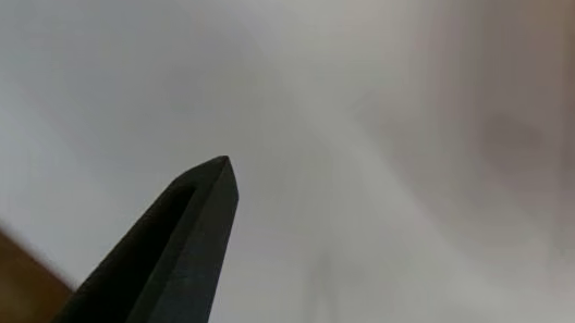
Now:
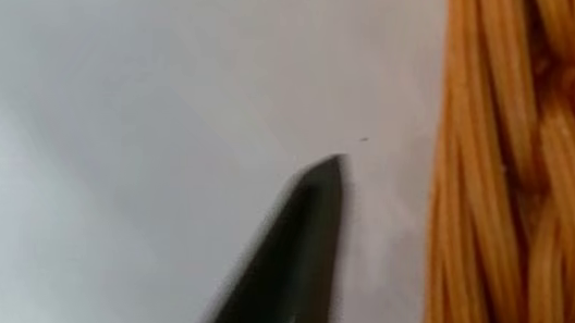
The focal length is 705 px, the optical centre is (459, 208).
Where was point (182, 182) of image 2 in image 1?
out of view
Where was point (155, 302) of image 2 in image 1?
[358, 38]
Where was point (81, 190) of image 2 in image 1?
out of view
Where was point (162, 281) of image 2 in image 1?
[365, 20]
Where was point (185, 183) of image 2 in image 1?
out of view
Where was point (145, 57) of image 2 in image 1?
out of view
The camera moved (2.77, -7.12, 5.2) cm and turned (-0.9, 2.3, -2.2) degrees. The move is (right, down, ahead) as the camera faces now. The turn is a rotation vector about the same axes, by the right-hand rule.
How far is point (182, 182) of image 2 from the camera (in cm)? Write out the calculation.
Match in image 1: out of view, so can't triangulate
Estimated depth ≈ 13.4 cm
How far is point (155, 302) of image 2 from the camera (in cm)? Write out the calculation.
Match in image 1: (358, 38)
Lens distortion: small
Corrected for the turn = (358, 38) rotated by (0.9, -2.3, 2.2) degrees = (335, 21)
Shift in y = 21 − 302 = -281 px
Pixels from centre = 21 − 208 = -187 px
Depth = (focal length × move down − pixels from centre × move ahead) / shift = (705 × (-7.12) − (-187) × 5.2) / (-281) = (-5019.6 − (-972.4)) / (-281) = -4047.2 / (-281) = 14.4 cm
